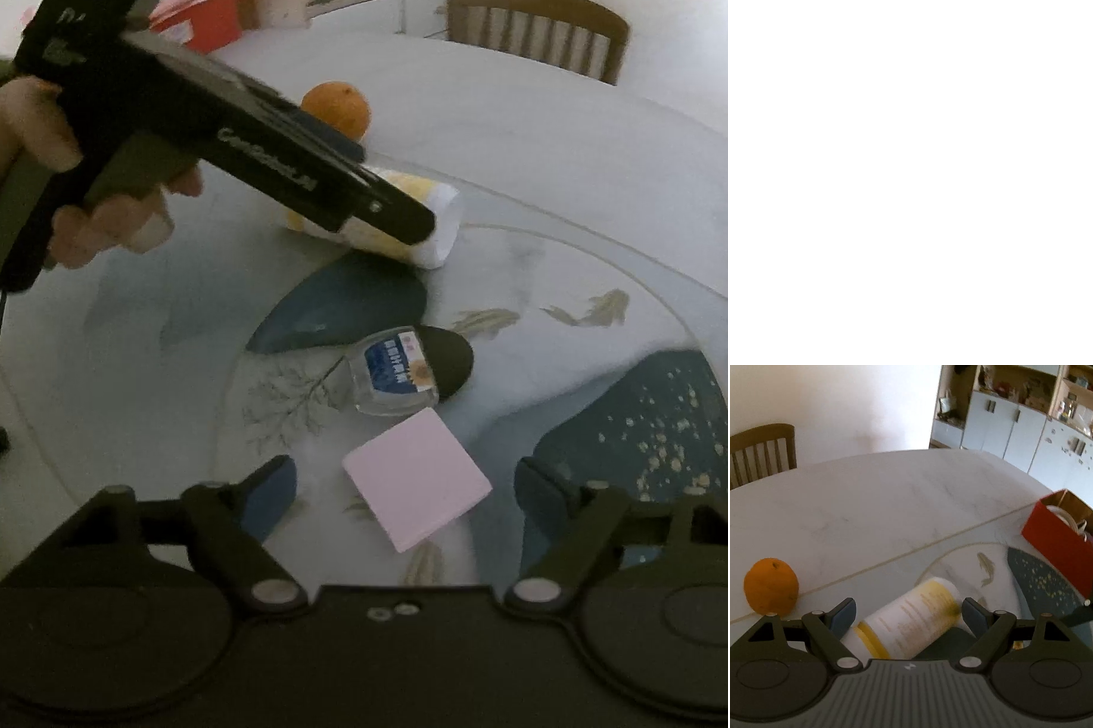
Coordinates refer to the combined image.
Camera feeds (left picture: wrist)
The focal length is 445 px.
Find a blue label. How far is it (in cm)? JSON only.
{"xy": [396, 380], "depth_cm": 17.6}
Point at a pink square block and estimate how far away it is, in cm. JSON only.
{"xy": [418, 478], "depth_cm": 15.8}
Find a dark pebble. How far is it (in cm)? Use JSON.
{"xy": [450, 362], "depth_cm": 18.2}
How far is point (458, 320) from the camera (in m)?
0.211
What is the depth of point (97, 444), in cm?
17.6
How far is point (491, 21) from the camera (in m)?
0.847
